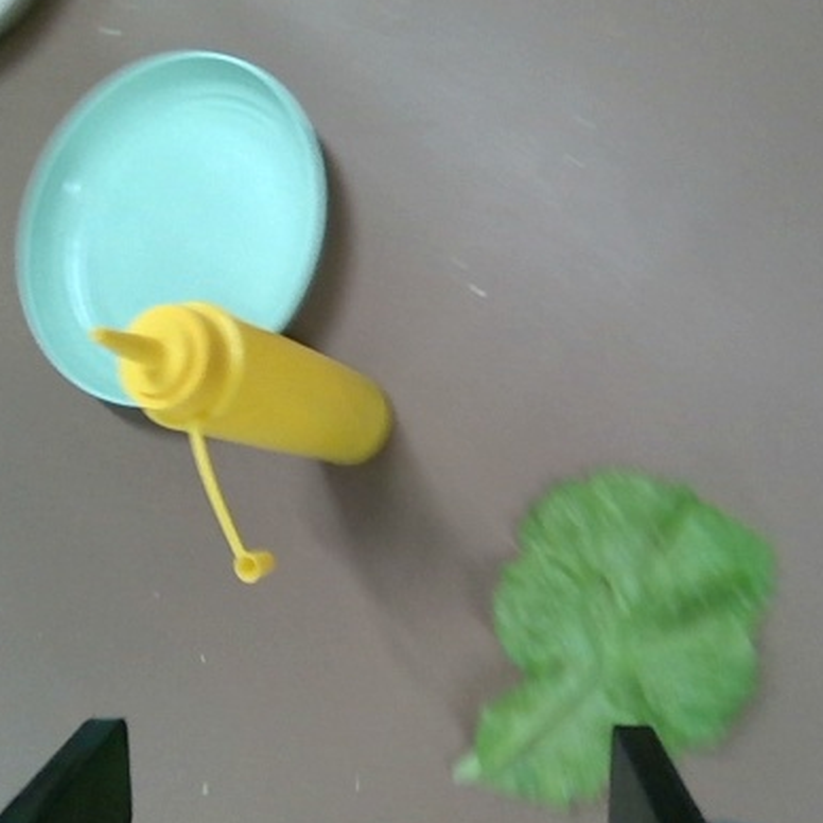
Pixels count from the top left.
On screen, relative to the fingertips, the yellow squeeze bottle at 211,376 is higher.
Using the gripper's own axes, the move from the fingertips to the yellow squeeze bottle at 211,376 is 2.5 inches to the left, 2.7 inches up and 5.1 inches forward.
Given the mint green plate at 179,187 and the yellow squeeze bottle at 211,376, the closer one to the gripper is the yellow squeeze bottle.
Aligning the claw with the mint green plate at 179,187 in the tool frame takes 5.1 inches to the left and 6.7 inches up.
